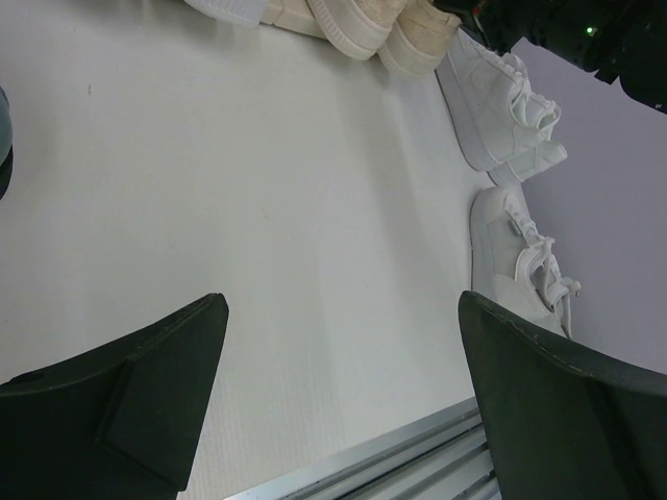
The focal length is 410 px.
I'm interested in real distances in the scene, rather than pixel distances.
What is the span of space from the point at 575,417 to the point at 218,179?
29.6cm

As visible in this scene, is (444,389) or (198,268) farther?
(444,389)

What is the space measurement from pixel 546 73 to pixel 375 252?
0.68 m

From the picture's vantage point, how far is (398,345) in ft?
1.35

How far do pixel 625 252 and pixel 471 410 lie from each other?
0.48m

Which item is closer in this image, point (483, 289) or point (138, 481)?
point (138, 481)

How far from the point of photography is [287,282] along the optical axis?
33.7 cm

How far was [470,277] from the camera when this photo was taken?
55.1 centimetres

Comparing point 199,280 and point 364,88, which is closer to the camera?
point 199,280

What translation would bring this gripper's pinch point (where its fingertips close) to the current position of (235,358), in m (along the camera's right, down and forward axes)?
(-0.074, 0.057, 0.138)

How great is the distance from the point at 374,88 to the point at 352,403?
38.4 cm

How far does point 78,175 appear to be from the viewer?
251mm

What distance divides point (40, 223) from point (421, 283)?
362 mm

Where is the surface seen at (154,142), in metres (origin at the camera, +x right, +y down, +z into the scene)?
(-0.133, -0.079, 0.292)

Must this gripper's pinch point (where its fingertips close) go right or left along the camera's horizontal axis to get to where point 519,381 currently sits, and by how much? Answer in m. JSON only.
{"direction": "right", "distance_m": 0.043}

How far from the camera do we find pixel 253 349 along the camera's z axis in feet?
0.98

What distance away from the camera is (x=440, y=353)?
45.6 cm

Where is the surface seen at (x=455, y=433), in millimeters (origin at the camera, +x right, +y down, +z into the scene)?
(127, 199, 439)

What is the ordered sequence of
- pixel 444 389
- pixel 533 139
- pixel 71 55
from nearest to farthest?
1. pixel 71 55
2. pixel 444 389
3. pixel 533 139

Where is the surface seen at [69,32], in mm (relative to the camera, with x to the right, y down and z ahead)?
(-183, -148, 272)

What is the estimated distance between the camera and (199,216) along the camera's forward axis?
300mm

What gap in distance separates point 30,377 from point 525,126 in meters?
0.65

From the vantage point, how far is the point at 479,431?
1.526 ft

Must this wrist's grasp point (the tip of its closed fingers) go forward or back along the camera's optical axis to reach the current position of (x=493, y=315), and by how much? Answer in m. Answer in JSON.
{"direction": "back", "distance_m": 0.033}

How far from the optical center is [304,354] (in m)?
0.33

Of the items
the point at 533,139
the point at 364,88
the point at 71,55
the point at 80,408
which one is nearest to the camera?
the point at 80,408

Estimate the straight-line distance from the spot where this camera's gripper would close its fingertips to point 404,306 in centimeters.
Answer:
29.7
